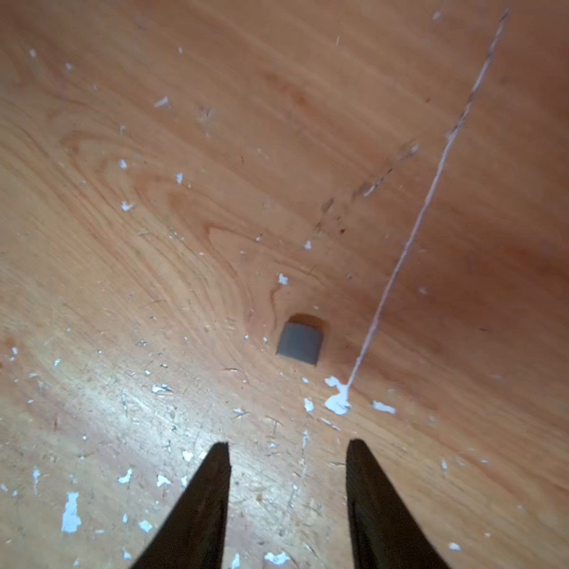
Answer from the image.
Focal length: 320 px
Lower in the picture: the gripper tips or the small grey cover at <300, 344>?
The gripper tips are lower in the picture.
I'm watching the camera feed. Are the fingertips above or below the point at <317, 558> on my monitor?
In the photo, the fingertips are above the point at <317, 558>.
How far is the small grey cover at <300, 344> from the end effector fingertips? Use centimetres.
About 5.3 centimetres straight-line.
